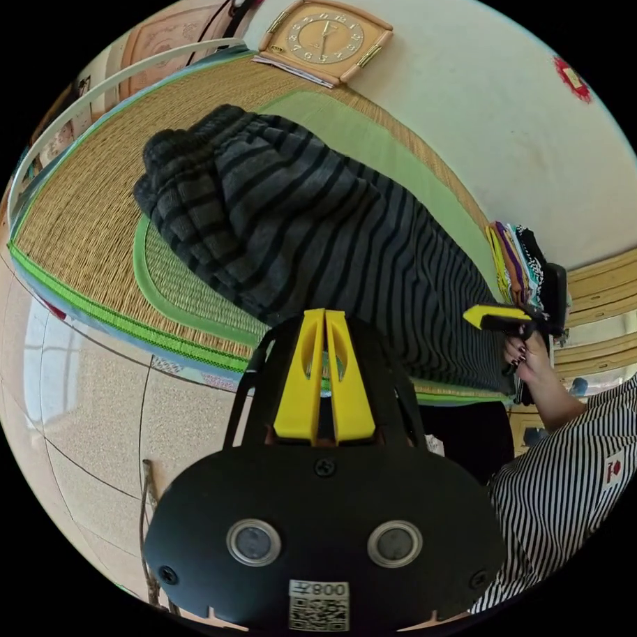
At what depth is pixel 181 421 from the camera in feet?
1.832

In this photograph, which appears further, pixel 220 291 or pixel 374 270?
pixel 374 270

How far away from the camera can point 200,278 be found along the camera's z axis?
172mm

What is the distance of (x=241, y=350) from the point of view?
0.185 metres

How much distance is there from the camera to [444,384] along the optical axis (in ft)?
1.013

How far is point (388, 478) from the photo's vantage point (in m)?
0.042

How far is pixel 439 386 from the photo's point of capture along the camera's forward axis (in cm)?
30.3

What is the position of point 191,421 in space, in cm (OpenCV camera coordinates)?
(-47.5, 37.9, 57.9)

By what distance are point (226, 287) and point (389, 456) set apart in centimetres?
18.4

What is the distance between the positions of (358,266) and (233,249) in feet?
0.492

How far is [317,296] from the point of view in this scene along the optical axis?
0.210 meters

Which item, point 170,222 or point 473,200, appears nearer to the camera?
point 170,222

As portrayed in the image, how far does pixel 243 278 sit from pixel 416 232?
31.6 centimetres

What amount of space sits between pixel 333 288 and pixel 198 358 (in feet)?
0.527

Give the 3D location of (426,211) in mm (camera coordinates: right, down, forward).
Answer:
(215, -215, 320)

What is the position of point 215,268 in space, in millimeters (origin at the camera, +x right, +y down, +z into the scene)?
(-92, -44, 158)

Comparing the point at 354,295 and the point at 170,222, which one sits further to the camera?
the point at 354,295

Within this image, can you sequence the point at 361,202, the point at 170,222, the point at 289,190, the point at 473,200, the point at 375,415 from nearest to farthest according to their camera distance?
the point at 375,415, the point at 170,222, the point at 289,190, the point at 361,202, the point at 473,200

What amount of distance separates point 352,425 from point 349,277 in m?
0.192

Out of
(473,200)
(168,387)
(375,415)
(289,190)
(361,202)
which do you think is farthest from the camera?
(473,200)

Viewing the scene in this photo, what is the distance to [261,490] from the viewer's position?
0.040 metres

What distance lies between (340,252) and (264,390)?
196 millimetres

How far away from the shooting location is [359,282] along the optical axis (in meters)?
0.238
